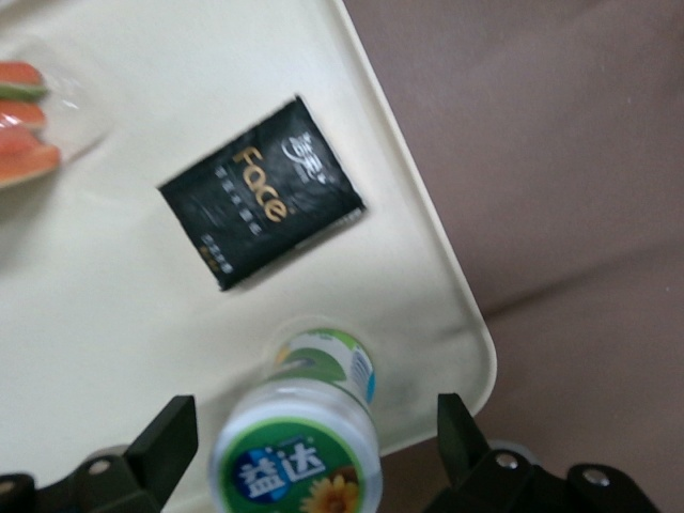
Query: Is the cream tray @ (x=127, y=322) leftward or rightward of the gripper?
Result: left
Query: In the gripper's frame of reference, is the cream tray @ (x=127, y=322) up or down from the jaws' axis, and how much?
Result: up: 0.5 inches
Query: Work out how far the gripper fingertips are from the green gum @ (x=300, y=454).
Result: ~1.3 inches
Query: Tell me whether the jaws would still fall short of the cream tray @ (x=127, y=322) once pushed 1 inch along their axis. Answer yes or no.
Result: yes
